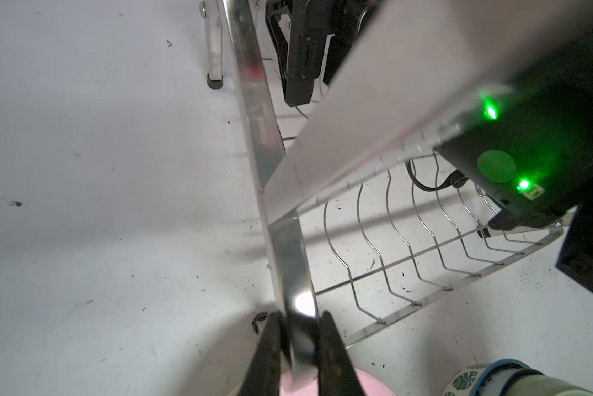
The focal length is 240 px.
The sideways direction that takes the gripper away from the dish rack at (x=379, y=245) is left.
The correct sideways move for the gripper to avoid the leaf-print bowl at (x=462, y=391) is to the left.
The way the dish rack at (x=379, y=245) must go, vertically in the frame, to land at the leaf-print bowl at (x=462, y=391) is down.
